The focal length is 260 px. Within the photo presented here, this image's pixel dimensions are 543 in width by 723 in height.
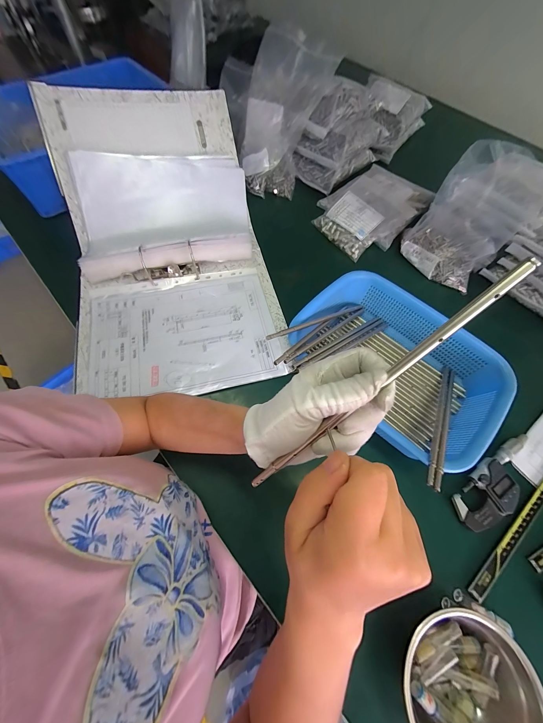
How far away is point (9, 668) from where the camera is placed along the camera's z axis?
0.126m

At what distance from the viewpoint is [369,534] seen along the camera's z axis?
124 mm

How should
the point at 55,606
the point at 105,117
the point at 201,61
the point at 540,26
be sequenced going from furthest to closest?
the point at 540,26 → the point at 201,61 → the point at 105,117 → the point at 55,606

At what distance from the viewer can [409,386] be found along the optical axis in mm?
409

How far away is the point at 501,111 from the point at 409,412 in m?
2.050

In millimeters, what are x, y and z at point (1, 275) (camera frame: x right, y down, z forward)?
(-1168, -373, 1128)

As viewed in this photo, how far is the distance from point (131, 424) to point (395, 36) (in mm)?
1851

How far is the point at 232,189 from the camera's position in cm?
52.6

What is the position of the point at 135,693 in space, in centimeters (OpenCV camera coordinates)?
(-8.1, 19.8, 15.5)

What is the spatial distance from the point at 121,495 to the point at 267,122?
70.5cm

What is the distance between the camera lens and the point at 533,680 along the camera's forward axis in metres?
0.228

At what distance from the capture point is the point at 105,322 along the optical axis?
0.432m

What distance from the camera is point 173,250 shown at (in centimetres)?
45.4

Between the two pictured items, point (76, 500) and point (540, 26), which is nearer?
point (76, 500)

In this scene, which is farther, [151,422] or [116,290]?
[116,290]

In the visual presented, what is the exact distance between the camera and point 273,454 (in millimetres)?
197

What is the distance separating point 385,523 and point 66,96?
0.722 metres

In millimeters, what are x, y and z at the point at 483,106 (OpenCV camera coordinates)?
(1160, -1397, 1429)

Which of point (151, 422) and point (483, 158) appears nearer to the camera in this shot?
point (151, 422)

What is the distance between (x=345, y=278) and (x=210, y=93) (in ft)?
1.508

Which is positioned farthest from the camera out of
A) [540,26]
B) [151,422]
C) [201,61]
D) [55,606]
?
[540,26]

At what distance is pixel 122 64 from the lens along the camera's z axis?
58.1 centimetres

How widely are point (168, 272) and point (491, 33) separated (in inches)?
73.20
